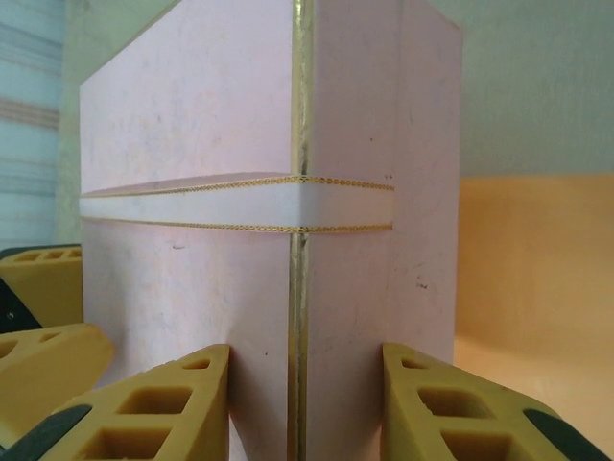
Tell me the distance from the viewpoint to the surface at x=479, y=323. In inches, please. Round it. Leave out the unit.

7

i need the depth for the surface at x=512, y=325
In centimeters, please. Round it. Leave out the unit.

16

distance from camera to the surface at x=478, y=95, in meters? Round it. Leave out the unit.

0.17

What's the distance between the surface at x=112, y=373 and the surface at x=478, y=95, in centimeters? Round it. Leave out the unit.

19

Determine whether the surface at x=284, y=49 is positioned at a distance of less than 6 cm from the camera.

no

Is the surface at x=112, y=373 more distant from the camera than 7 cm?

yes

